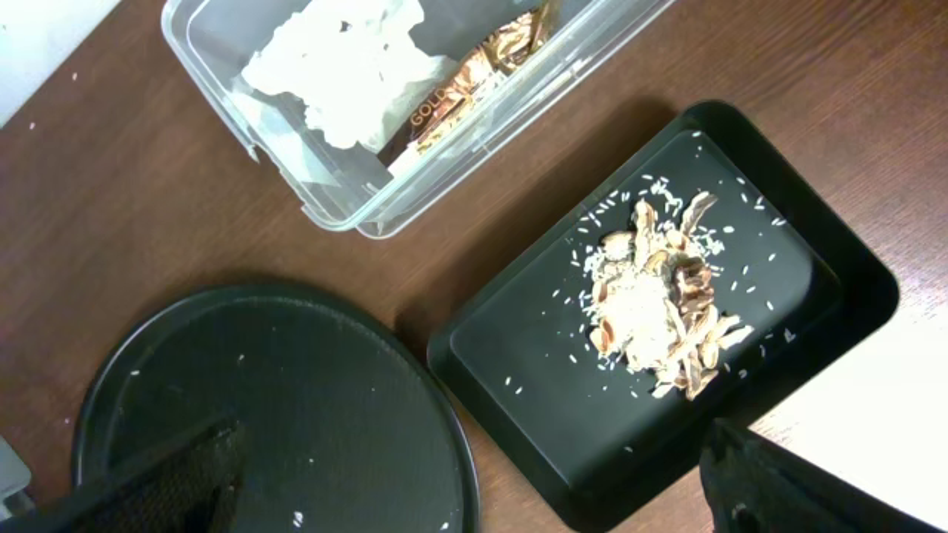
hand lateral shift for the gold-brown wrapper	Right by 3.0 centimeters.
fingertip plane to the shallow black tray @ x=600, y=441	20.7 centimeters.
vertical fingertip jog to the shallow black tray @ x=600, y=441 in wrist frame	Down by 20.5 centimeters.
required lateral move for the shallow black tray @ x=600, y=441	Right.
